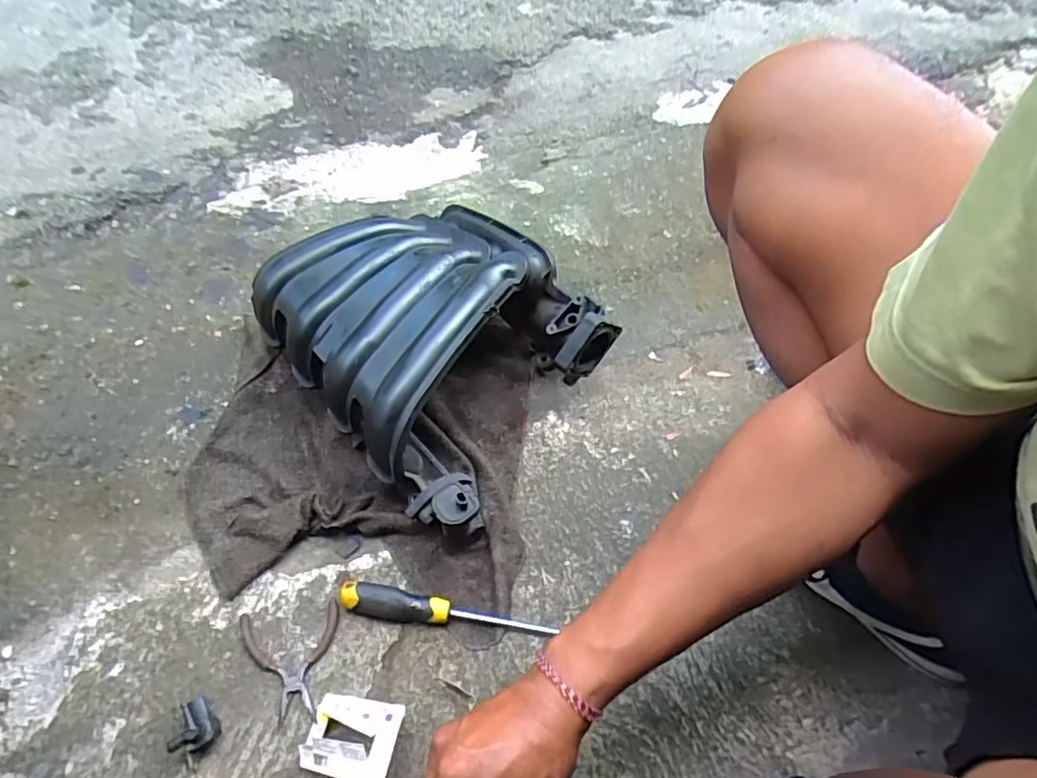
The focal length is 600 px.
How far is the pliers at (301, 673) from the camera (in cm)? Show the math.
Edges: (333, 598), (279, 725)
True size across the view ≈ 13.8 cm
Size in the image = √((333 − 279)² + (725 − 598)²) = 138 px
Depth = focal length × true size / size in the image = 600 × 13.8 / 138 = 60.0 cm
